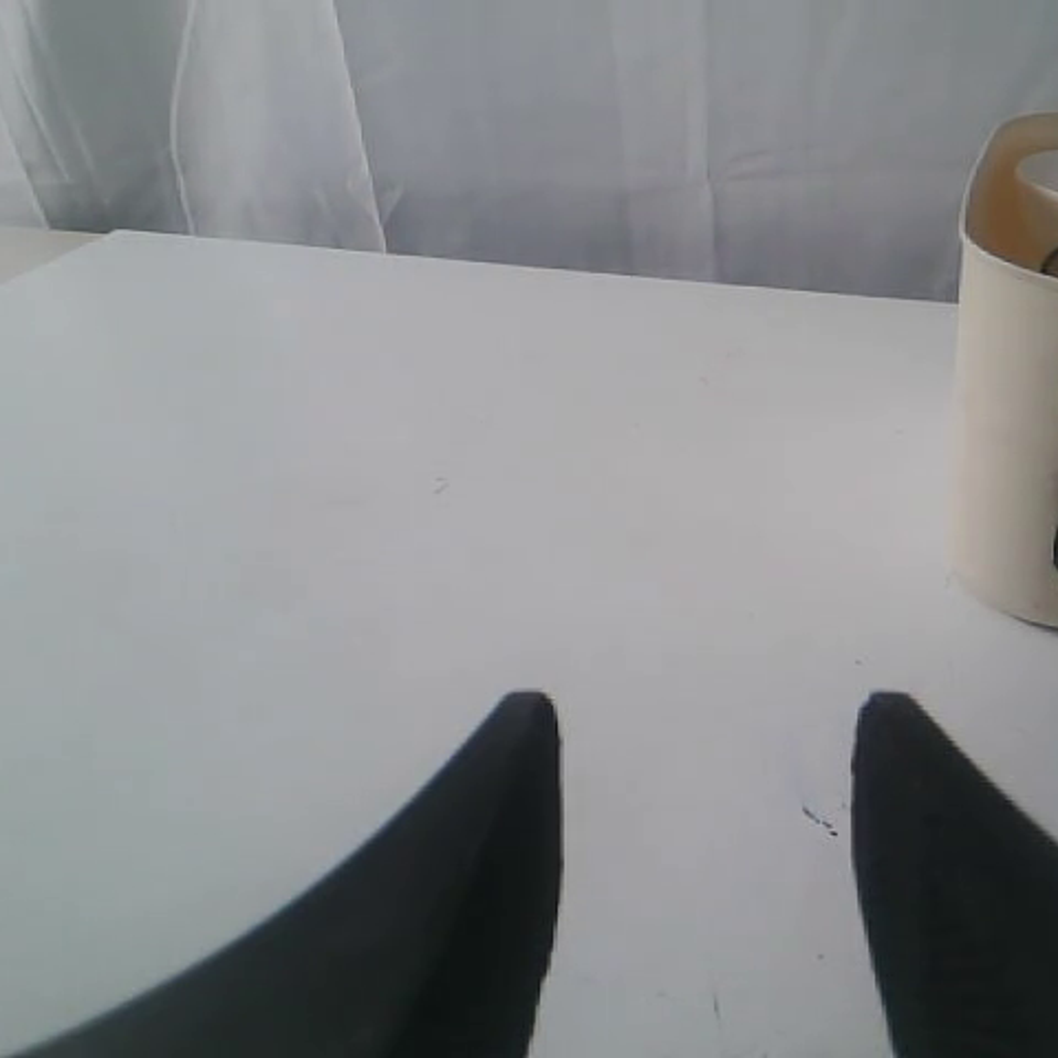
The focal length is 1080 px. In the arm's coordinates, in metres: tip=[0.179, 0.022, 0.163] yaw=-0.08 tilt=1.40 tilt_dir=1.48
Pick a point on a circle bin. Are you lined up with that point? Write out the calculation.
Circle bin: at (1019, 441)
Spot straight below the gripper: below the picture
Offset right in the picture ≈ 0.131 m
Offset up in the picture ≈ 0.285 m
Picture right, in the arm's axes = (cos(yaw), sin(yaw)) = (cos(-0.08), sin(-0.08)) = (0.997, -0.080)
Picture up, in the arm's axes = (-sin(yaw), cos(yaw)) = (0.080, 0.997)
Move = offset right × picture right + offset up × picture up = 0.131 × (0.997, -0.080) + 0.285 × (0.080, 0.997) = (0.153, 0.274) m
New position = tip + move = (0.179, 0.022) + (0.153, 0.274) = (0.332, 0.296) m
Distance to move = √(0.153² + 0.274²) = 0.314 m
Lined up (within 0.02 m)? 0.314 ≥ 0.02, so no
